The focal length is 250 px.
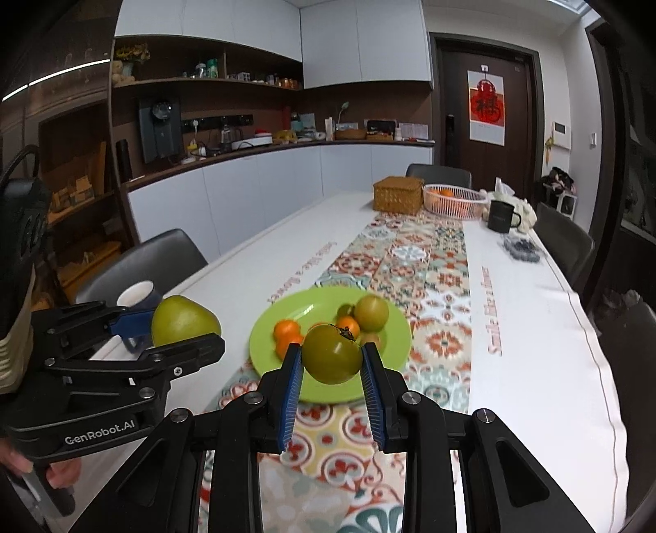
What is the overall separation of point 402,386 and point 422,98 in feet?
7.299

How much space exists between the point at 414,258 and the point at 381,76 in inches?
65.37

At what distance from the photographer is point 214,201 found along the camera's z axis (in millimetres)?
1097

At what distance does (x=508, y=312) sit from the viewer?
1.207 feet

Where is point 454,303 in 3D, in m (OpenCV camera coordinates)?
(0.212, 0.037, 0.402)

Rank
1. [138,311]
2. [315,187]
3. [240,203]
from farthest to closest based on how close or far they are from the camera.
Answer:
[315,187], [240,203], [138,311]

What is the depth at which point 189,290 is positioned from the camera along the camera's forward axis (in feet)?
1.598

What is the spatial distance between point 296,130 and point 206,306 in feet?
7.172

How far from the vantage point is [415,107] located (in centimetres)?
161.6

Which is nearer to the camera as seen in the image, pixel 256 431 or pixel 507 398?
pixel 256 431

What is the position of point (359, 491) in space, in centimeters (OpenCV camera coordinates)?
(2.6, 19.3, 17.3)

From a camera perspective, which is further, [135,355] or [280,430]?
[135,355]

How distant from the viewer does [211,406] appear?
25.7 cm

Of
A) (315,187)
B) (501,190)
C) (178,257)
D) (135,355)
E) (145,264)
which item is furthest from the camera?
(315,187)

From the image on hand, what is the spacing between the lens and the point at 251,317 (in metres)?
0.402

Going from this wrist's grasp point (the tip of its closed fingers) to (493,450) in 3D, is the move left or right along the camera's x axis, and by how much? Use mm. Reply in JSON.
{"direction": "right", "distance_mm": 46}

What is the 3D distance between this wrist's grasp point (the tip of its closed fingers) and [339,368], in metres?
0.025

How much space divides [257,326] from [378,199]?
658 mm

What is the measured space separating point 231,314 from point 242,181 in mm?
1058

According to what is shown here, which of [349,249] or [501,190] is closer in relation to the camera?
[349,249]

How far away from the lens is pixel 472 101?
1.499 metres

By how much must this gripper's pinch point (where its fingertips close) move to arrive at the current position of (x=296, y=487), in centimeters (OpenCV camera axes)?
(-3.5, 15.7, 4.9)

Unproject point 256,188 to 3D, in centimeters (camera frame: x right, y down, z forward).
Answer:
(-43.1, -54.0, 134.1)

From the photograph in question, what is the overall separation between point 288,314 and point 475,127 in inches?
89.22

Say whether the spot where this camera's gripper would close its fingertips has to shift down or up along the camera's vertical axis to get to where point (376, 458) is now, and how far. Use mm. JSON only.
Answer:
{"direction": "down", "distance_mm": 137}

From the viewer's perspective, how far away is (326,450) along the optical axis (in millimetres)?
214

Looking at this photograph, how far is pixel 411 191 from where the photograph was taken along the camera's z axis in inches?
30.60
